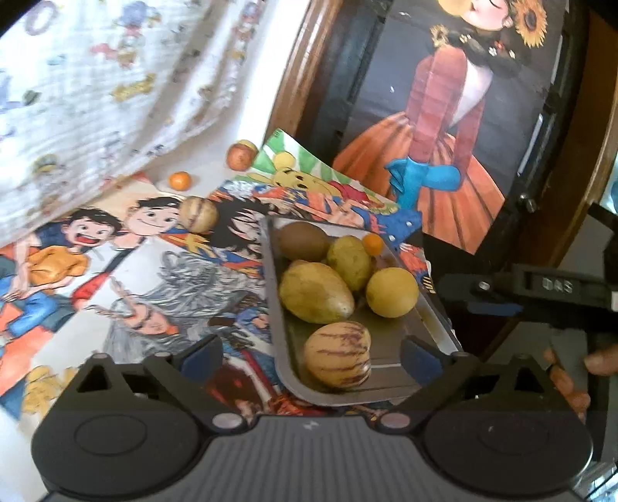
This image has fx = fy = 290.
**Question:** One person says the striped cream melon is left of the blue bow in the camera view; another says right. Which word did the correct person use: right or left?
**Answer:** left

**Question:** Does the blue bow fail to be farther from the camera than the striped cream melon?
**Answer:** no

**Question:** With depth measured from the camera, does `depth(the blue bow) < depth(the striped cream melon)` hold?
**Answer:** no

**Question:** Trimming the image from the bottom edge upward, which of the blue bow or the striped cream melon stays visible longer?
**Answer:** the blue bow

**Question:** Would the NumPy slice img[:, :img.shape[1] // 2] include the blue bow?
**Answer:** no

